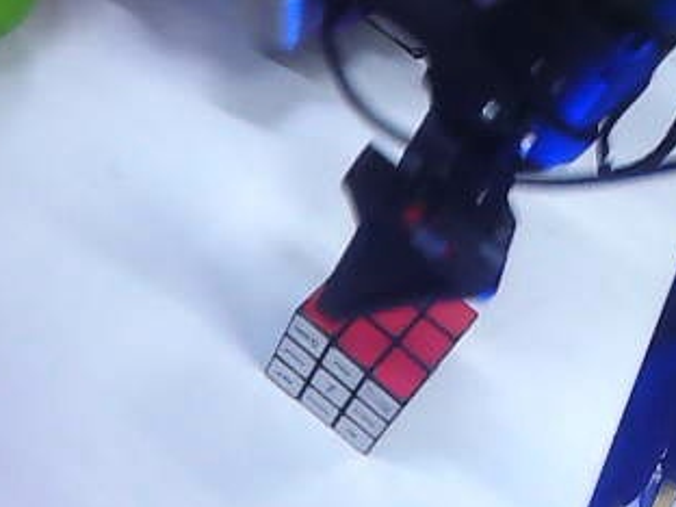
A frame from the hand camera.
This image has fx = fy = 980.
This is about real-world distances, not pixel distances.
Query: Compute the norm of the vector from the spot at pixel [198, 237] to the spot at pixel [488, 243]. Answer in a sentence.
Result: From the spot at pixel [198, 237] to the spot at pixel [488, 243] it is 196 millimeters.
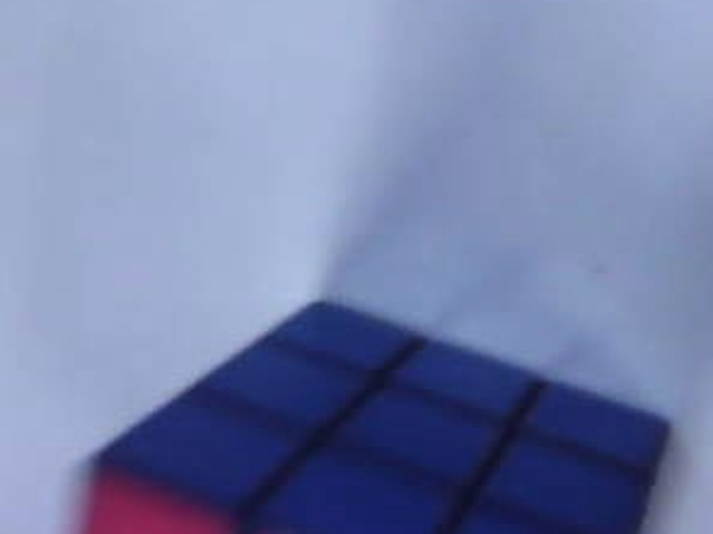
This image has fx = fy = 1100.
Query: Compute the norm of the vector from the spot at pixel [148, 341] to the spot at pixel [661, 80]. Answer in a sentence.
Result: From the spot at pixel [148, 341] to the spot at pixel [661, 80] it is 95 millimeters.
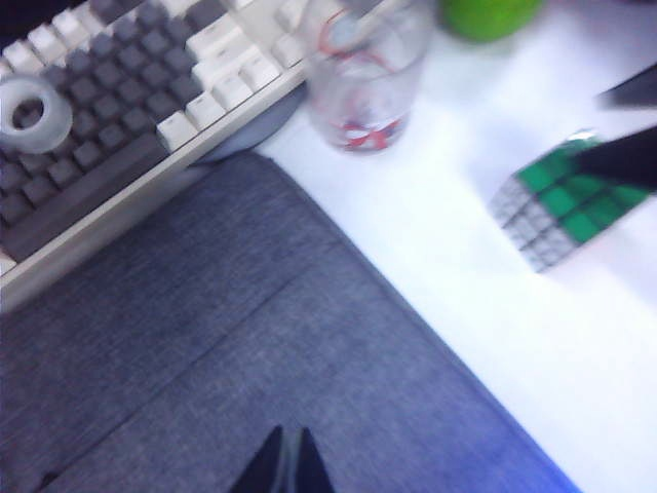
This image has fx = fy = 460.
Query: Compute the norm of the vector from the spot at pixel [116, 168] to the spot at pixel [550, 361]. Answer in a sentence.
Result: From the spot at pixel [116, 168] to the spot at pixel [550, 361] it is 305 millimeters.
